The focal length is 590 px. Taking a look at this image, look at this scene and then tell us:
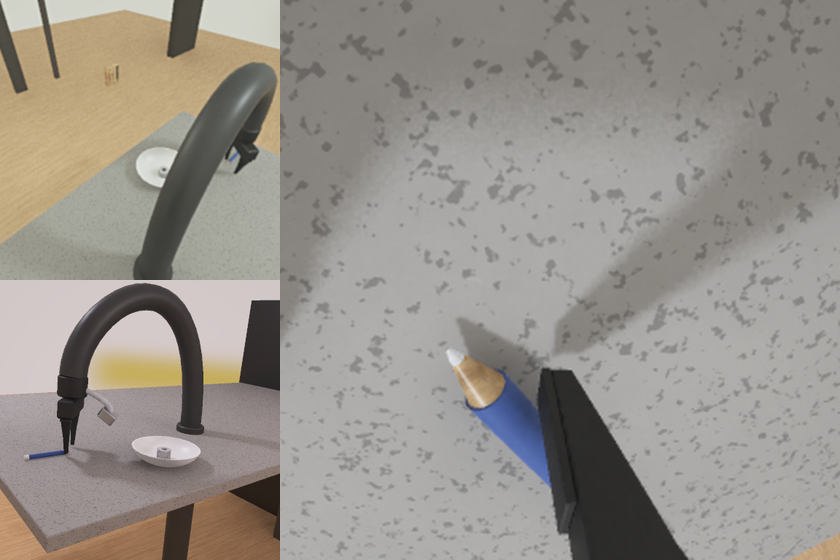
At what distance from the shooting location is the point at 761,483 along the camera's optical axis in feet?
0.57

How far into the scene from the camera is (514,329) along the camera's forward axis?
12.2cm

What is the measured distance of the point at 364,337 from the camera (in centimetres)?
11.6

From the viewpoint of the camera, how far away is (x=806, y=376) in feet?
0.48

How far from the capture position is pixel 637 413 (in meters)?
0.14

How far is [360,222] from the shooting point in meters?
0.10

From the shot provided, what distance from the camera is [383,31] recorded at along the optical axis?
0.275 ft

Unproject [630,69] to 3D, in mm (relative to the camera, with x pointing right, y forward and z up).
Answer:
(13, 95, 35)

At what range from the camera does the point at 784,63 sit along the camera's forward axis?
9.8 centimetres

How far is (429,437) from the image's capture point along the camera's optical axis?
0.14 meters
